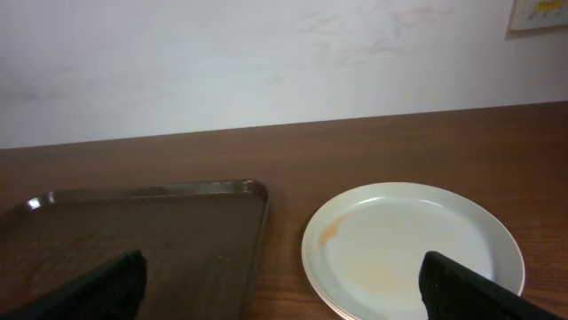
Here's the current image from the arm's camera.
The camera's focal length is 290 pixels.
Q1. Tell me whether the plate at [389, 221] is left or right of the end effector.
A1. right

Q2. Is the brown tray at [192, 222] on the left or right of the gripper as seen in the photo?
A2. left

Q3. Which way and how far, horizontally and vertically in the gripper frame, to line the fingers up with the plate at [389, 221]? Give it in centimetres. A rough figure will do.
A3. 12 right / 13 down

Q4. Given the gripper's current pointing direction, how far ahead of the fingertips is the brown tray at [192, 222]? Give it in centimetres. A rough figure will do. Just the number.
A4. 24

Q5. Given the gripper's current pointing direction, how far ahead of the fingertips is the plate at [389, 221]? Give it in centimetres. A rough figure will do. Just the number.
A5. 20

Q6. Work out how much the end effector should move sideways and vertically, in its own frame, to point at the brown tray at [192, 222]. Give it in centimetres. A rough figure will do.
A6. 12 left / 16 down

